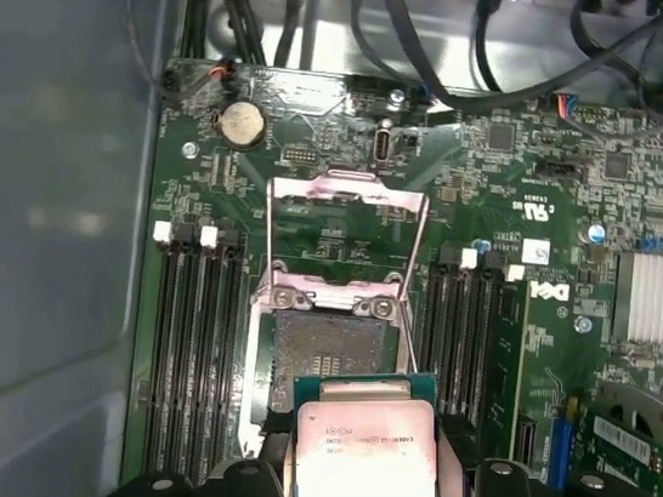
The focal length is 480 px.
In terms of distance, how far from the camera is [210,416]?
226mm

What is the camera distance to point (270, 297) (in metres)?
0.225

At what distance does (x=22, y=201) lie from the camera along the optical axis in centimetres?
13.5

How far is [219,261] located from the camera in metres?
0.224

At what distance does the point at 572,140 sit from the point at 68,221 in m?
0.221

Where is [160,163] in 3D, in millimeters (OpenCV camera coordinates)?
(-81, -41, 229)

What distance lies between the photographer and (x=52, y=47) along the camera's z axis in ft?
0.456

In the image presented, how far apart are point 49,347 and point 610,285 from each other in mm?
240

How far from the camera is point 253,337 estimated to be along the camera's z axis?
0.742 ft

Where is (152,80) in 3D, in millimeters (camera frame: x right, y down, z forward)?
(-75, -70, 202)

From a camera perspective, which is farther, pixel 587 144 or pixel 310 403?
pixel 587 144

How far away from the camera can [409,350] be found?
8.92 inches

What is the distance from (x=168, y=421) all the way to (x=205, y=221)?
96mm

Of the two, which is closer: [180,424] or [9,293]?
[9,293]

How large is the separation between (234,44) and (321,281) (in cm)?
13.0

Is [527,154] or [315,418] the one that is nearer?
[315,418]

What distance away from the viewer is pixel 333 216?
0.752 ft

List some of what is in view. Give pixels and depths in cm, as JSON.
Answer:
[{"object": "socket", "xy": [328, 358], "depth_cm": 22.6}, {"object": "green motherboard", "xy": [498, 194], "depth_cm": 23.0}, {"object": "cpu", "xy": [364, 455], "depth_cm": 14.8}, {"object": "coin battery", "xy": [241, 124], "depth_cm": 22.3}]
